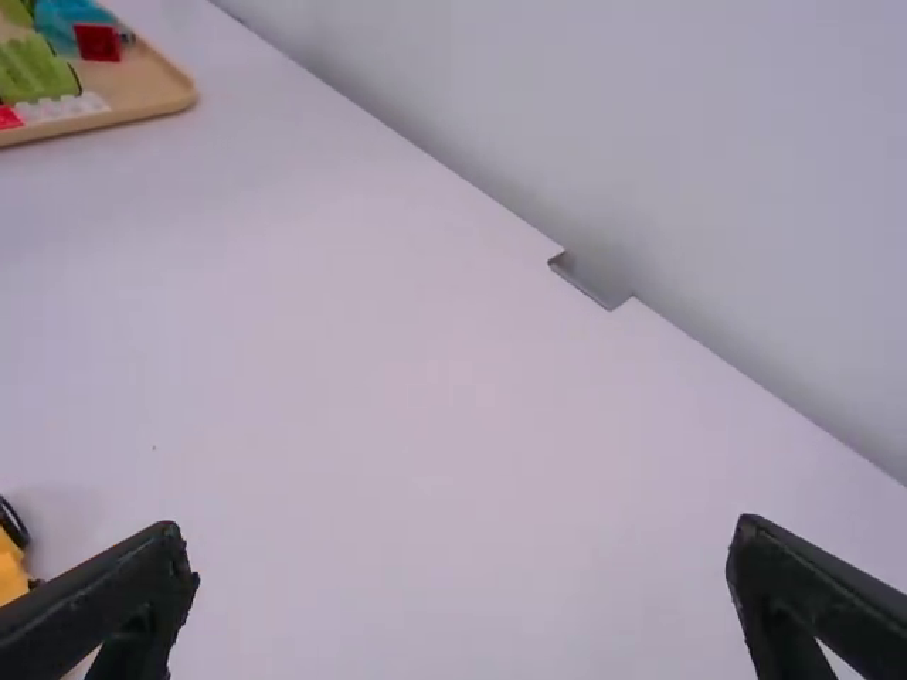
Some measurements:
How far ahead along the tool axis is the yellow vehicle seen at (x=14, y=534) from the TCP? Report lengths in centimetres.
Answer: Roughly 10.1 cm.
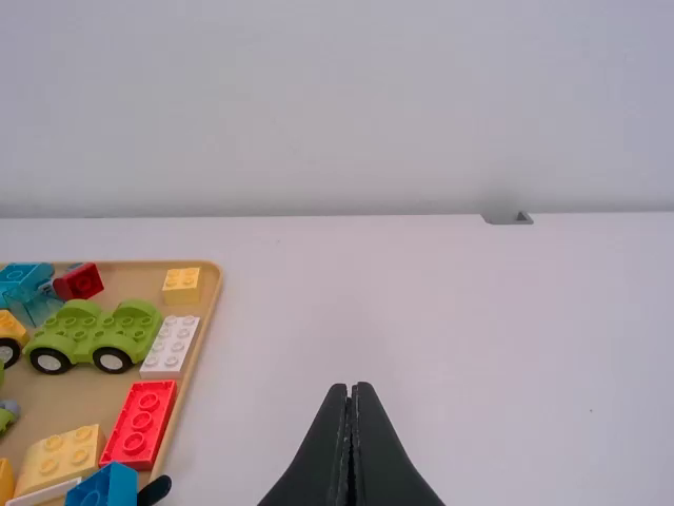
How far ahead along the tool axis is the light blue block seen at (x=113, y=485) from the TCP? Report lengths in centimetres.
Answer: Roughly 7.5 cm.
